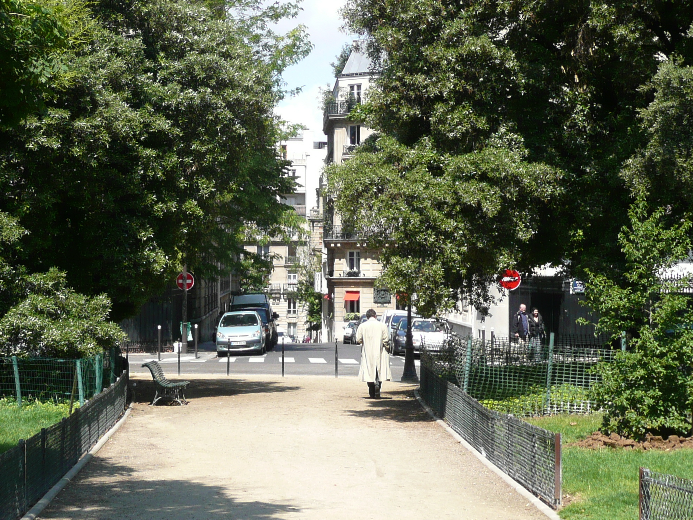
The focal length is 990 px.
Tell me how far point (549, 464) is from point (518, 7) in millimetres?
10634

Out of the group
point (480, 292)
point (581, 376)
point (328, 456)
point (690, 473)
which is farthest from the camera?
point (480, 292)

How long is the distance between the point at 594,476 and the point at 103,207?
12380mm

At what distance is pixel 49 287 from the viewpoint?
19.3m

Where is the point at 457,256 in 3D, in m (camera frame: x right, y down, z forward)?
(2.00, -0.08, 18.27)

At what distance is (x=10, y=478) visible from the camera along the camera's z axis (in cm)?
950

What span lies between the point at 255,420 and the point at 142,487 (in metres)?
6.78

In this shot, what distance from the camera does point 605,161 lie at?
760 inches

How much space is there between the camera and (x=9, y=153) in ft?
62.2

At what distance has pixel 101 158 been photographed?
19.9m

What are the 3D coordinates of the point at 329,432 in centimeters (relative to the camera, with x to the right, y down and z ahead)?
(-31, 296, 1723)

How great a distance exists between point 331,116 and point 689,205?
53906 millimetres

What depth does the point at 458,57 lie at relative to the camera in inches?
750

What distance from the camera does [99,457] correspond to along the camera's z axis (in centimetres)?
1434

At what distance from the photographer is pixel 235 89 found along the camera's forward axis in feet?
73.4

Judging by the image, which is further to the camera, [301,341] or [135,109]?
[301,341]

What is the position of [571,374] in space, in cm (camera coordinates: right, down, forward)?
(415, 210, 1881)

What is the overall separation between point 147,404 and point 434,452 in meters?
9.09

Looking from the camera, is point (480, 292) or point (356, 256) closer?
point (480, 292)

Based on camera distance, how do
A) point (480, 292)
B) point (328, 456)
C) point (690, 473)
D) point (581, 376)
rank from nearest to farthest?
1. point (690, 473)
2. point (328, 456)
3. point (581, 376)
4. point (480, 292)

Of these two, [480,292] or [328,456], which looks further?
[480,292]

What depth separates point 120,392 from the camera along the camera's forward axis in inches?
760

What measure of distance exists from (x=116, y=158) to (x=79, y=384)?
5446 mm
